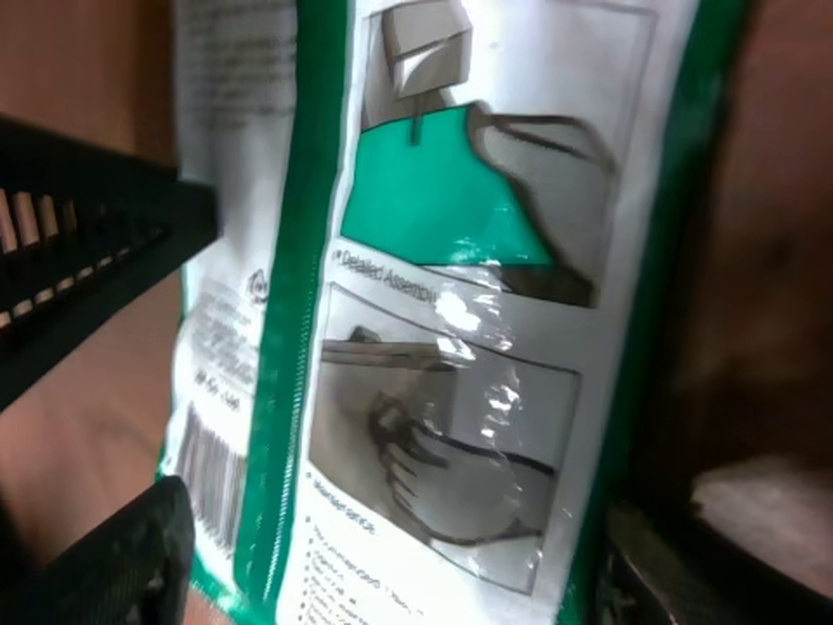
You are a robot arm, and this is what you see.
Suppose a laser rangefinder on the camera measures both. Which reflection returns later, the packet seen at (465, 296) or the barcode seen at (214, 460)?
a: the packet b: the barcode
b: the barcode
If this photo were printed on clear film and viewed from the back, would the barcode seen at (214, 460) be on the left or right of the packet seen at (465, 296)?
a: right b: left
a: right
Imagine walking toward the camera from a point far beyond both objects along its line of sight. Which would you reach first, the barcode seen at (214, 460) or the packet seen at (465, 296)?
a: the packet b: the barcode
b: the barcode
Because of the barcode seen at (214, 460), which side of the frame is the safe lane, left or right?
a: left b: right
b: right
